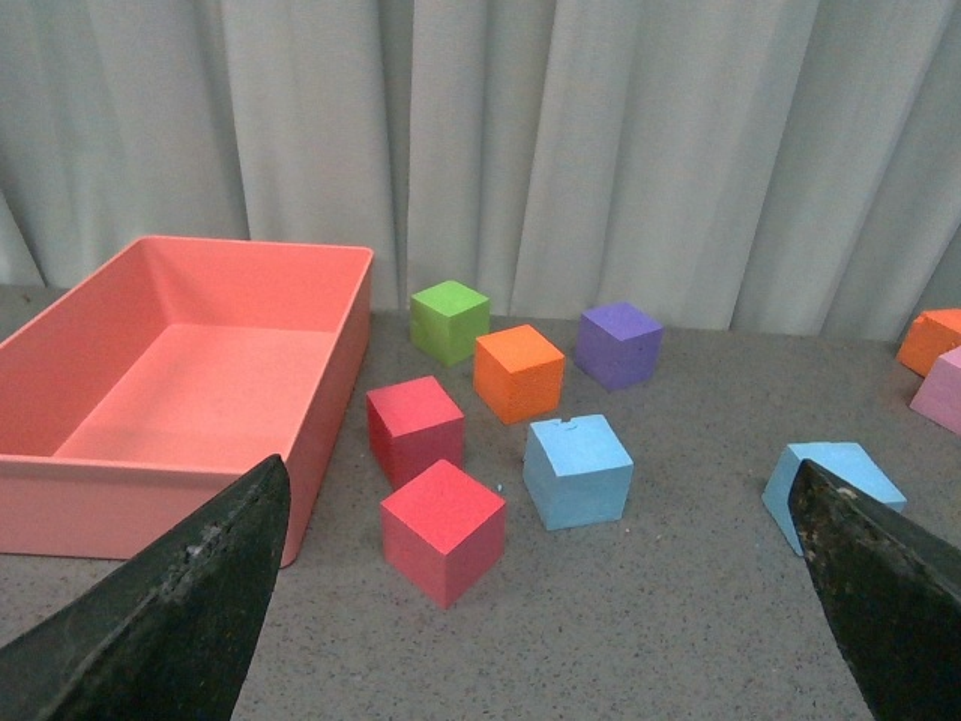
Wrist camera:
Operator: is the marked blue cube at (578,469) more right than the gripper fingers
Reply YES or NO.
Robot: YES
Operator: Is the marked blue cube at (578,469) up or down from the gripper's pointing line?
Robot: Move the gripper down.
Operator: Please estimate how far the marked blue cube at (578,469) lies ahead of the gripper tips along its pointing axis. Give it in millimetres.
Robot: Looks like 250 mm.
